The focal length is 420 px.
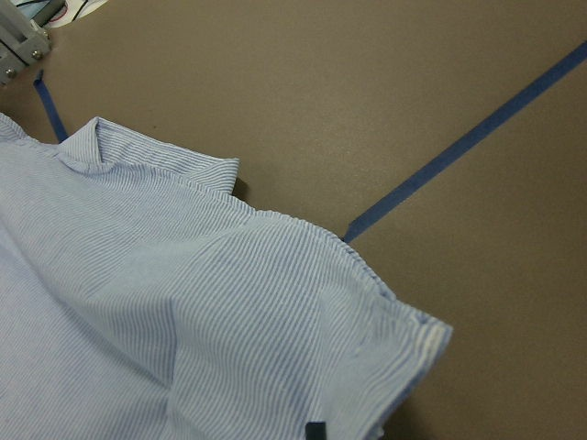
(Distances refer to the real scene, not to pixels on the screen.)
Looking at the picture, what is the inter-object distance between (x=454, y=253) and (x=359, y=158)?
0.290ft

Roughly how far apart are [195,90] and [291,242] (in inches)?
7.86

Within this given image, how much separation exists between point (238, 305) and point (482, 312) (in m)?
0.12

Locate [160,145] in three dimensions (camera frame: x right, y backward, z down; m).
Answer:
(-0.103, -0.327, -0.057)

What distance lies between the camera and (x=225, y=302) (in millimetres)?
212

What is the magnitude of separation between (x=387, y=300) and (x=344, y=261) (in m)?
0.04

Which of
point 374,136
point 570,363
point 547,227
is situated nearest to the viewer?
point 570,363

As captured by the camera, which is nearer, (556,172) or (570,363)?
(570,363)

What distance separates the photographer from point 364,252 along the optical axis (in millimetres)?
249

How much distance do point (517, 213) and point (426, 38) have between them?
6.02 inches

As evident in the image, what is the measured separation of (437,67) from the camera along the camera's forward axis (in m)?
0.30

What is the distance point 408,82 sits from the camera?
0.30 metres

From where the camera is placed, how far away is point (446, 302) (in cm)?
22.6

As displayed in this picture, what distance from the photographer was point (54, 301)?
0.29 meters

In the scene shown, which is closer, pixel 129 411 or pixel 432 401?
pixel 432 401

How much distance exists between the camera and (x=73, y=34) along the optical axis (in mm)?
451

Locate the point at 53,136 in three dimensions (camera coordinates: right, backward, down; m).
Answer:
(-0.221, -0.388, -0.076)

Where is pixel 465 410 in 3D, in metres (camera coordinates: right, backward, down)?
(0.081, -0.202, 0.091)

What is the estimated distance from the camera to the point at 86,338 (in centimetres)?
26.9

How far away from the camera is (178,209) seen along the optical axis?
297 mm

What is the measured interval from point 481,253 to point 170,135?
9.77 inches

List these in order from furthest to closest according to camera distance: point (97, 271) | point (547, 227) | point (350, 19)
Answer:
point (350, 19), point (97, 271), point (547, 227)

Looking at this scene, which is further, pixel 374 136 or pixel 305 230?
pixel 374 136
